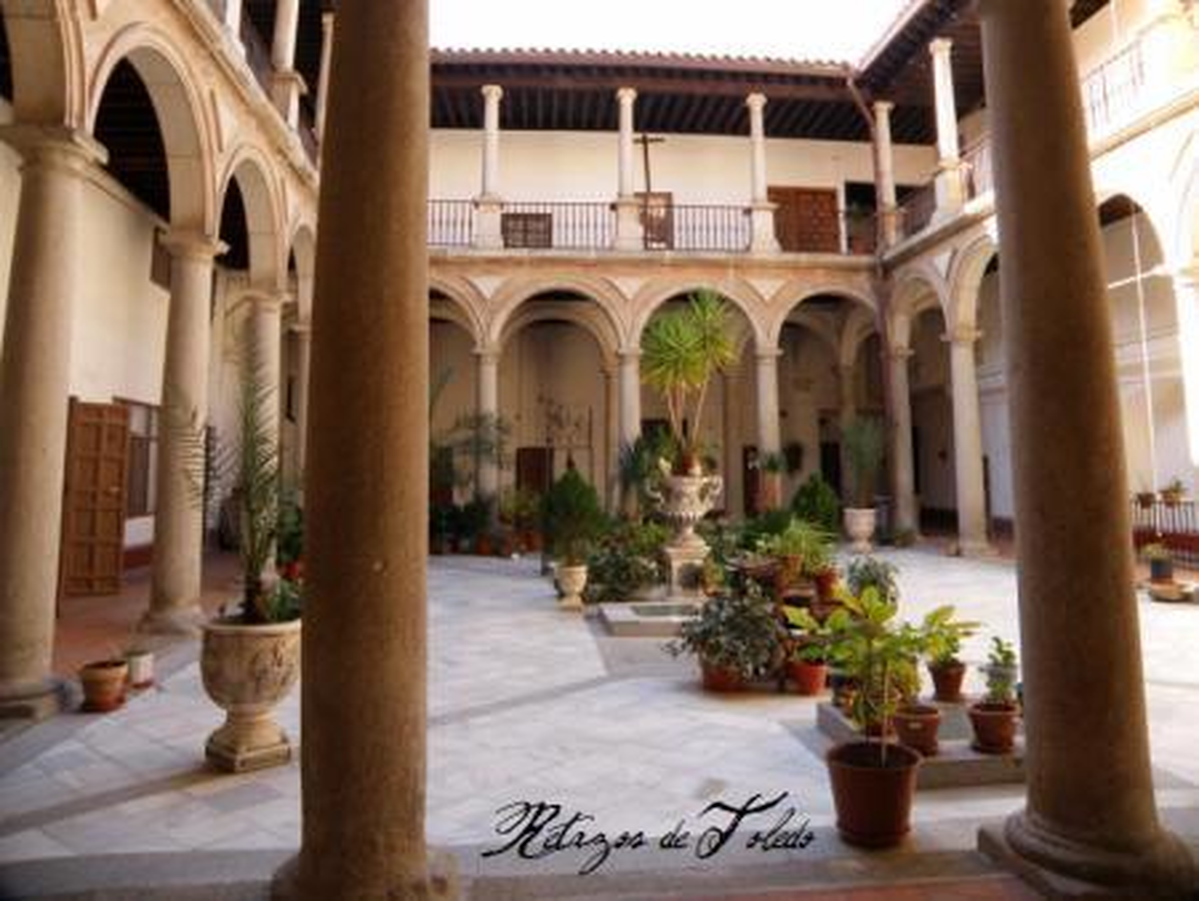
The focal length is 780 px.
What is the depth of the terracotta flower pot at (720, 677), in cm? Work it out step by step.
Opposite edges: (701, 676), (746, 683)
Real size ≈ 31.1 cm
Apparent size = √((746 - 701)² + (683 - 676)²) = 46 px
Depth = focal length · real size / apparent size = 780 · 31.1 / 46 = 527.3 cm
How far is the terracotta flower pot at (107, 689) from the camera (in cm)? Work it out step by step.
Opposite edges: (103, 659), (103, 713)
Real size ≈ 32.9 cm
Apparent size = 713 - 659 = 54 px
Depth = focal length · real size / apparent size = 780 · 32.9 / 54 = 475.2 cm
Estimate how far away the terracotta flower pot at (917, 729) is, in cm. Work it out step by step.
Opposite edges: (923, 703), (923, 757)
Real size ≈ 25.2 cm
Apparent size = 757 - 703 = 54 px
Depth = focal length · real size / apparent size = 780 · 25.2 / 54 = 364.0 cm
